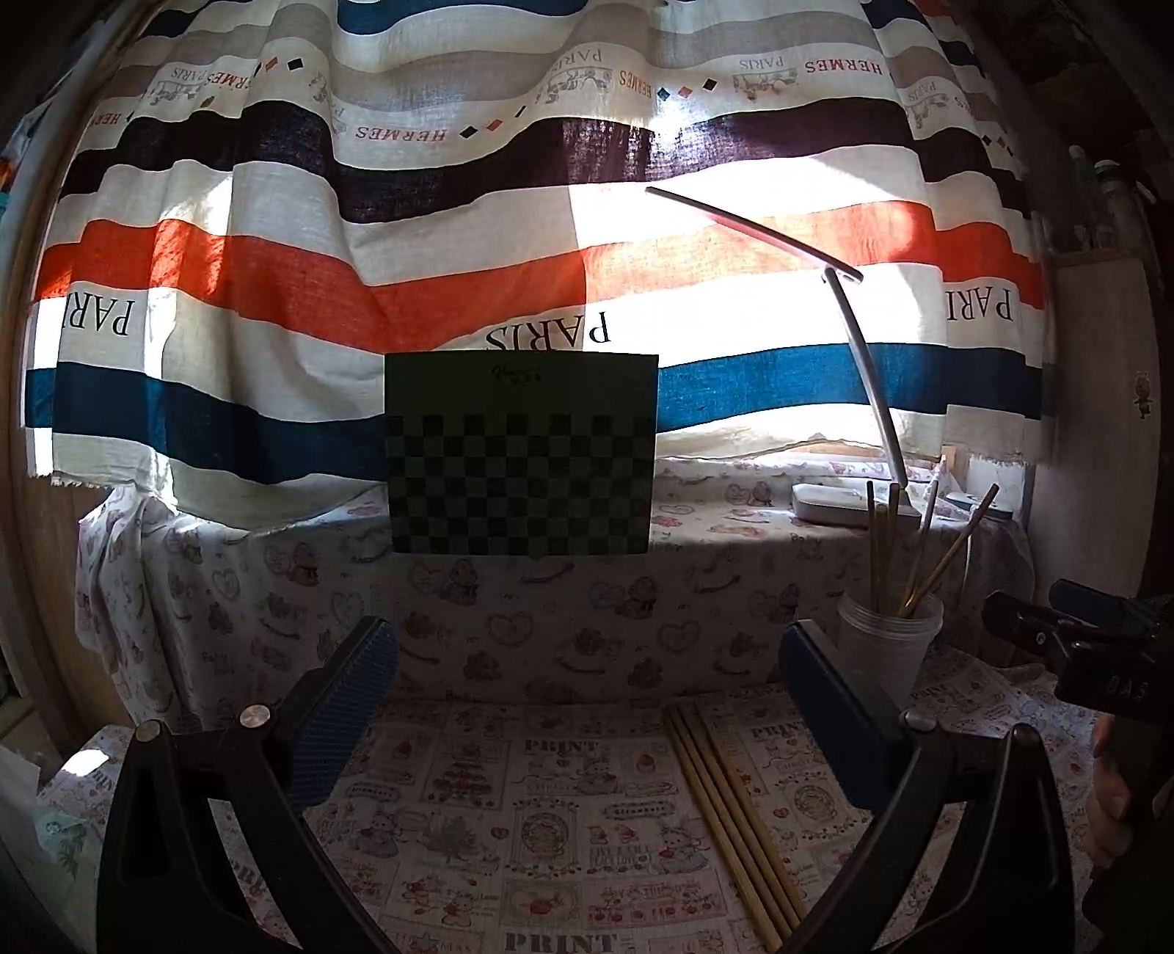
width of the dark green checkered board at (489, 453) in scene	0.172 m
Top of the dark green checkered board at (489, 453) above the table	0.266 m
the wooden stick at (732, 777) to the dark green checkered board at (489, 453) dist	0.272 m
